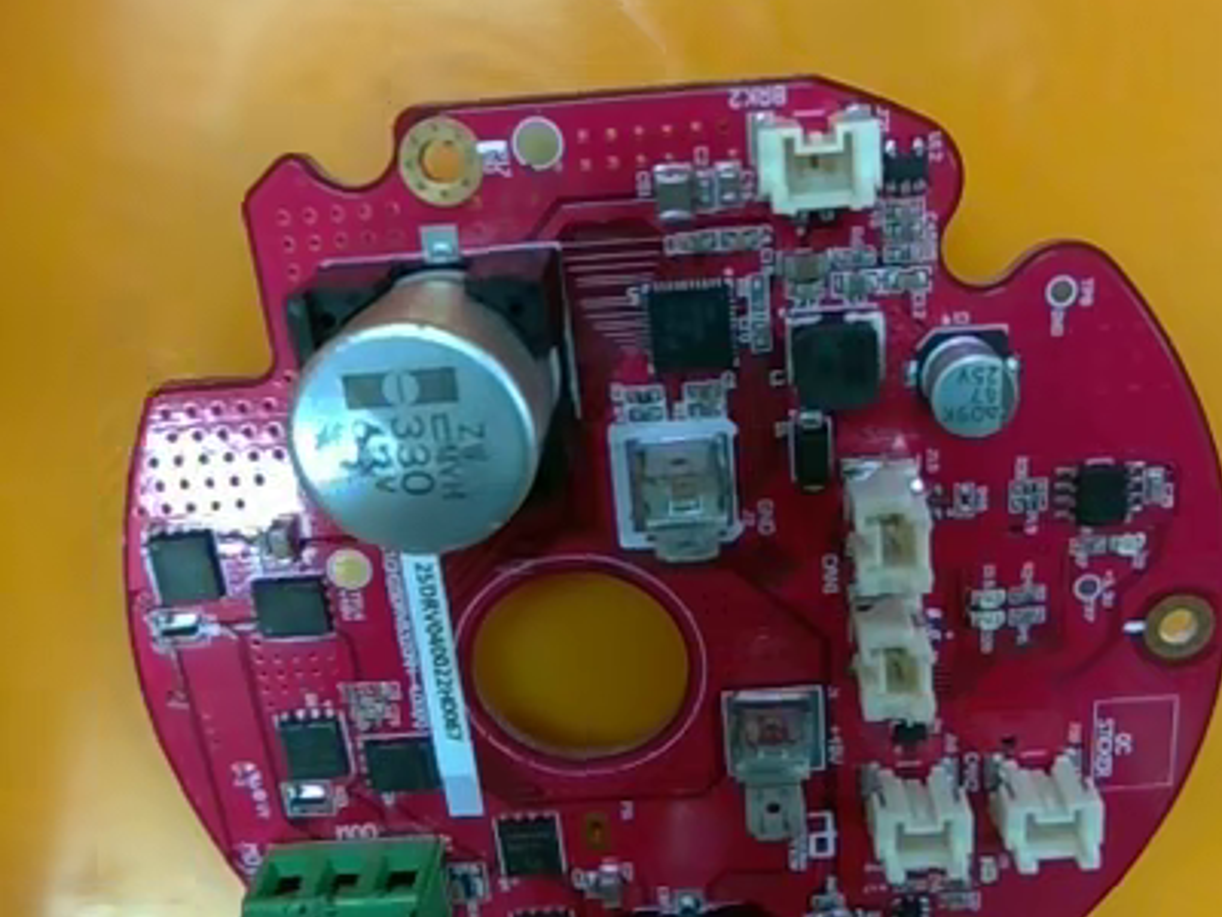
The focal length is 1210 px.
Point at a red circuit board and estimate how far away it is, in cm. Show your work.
Location: (1031, 628)
Endpoints: (647, 94), (701, 905)
Size in the image = sqrt((701 - 647)^2 + (905 - 94)^2) = 813 px
Physical size: about 7.1 cm
Depth = focal length * physical size / size in the image = 1210 * 7.1 / 813 = 10.6 cm
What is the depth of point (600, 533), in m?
0.10
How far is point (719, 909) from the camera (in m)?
0.11
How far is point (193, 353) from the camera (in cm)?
9.9
